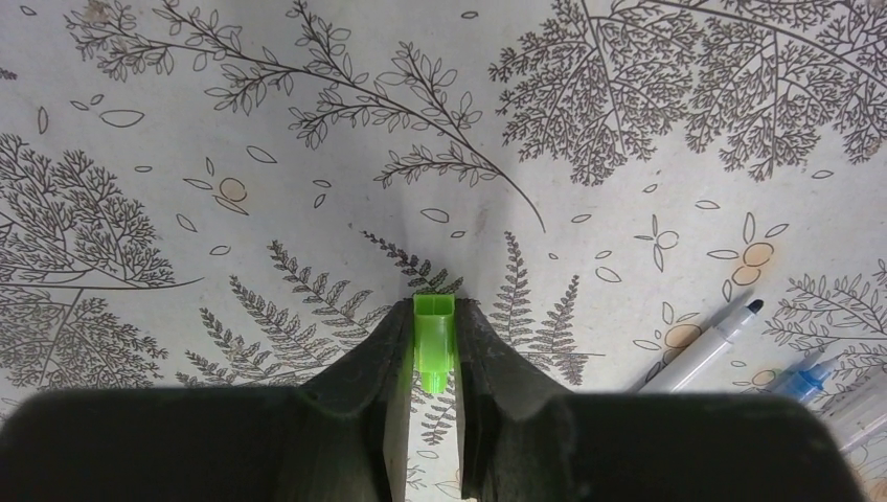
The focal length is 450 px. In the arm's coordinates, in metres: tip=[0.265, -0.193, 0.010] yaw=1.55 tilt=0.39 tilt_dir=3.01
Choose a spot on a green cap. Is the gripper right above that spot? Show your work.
Green cap: at (432, 305)
Going straight down, the gripper lands at: (439, 312)
Gap right in the image: about -0.002 m
Gap up in the image: about 0.005 m
Image right, in the arm's axes = (cos(yaw), sin(yaw)) = (cos(1.55), sin(1.55)) = (0.021, 1.000)
Image up, in the arm's axes = (-sin(yaw), cos(yaw)) = (-1.000, 0.021)
Move = gap right * image right + gap up * image up = -0.002 * (0.021, 1.000) + 0.005 * (-1.000, 0.021) = (-0.005, -0.002) m
Goal = tip + move = (0.265, -0.193) + (-0.005, -0.002) = (0.260, -0.195) m
Length of the move = sqrt((-0.005)^2 + (-0.002)^2) = 0.005 m
Lined up (within 0.02 m)? 0.005 < 0.02, so yes
